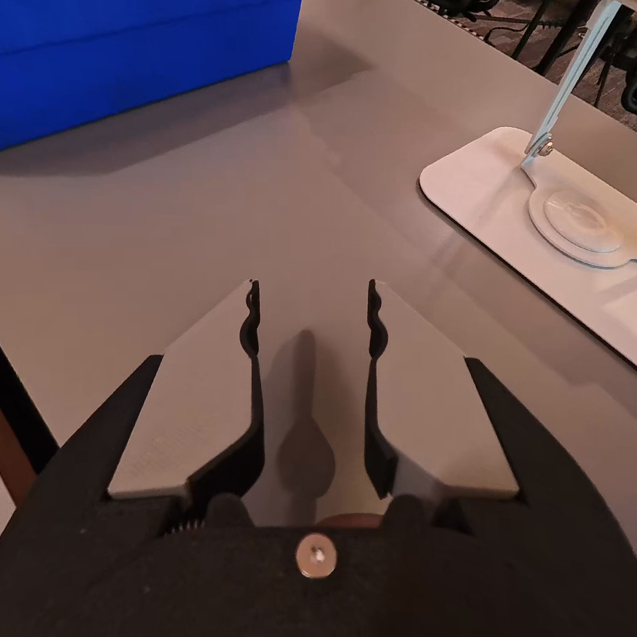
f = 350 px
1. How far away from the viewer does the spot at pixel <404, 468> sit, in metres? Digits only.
0.067
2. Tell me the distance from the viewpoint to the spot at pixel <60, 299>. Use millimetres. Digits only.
177
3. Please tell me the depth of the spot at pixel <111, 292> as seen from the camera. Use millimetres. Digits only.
184
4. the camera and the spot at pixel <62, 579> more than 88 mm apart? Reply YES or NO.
NO
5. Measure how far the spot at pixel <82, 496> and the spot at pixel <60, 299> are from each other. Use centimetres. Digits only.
15.4
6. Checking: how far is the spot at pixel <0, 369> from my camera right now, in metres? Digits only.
0.158
